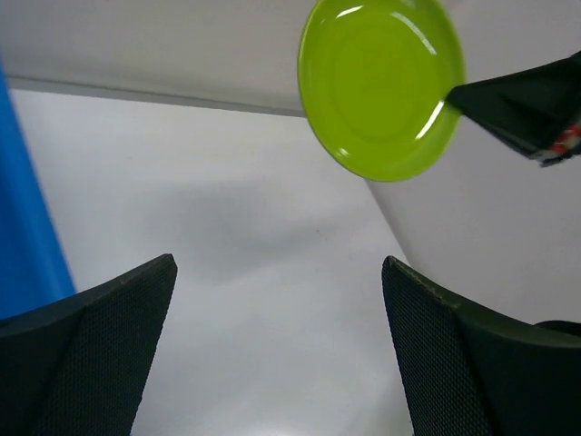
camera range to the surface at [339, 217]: 794 mm
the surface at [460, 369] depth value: 78 mm
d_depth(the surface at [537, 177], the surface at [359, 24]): 464 mm
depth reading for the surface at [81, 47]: 460 mm
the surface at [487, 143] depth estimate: 783 mm
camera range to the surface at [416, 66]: 294 mm
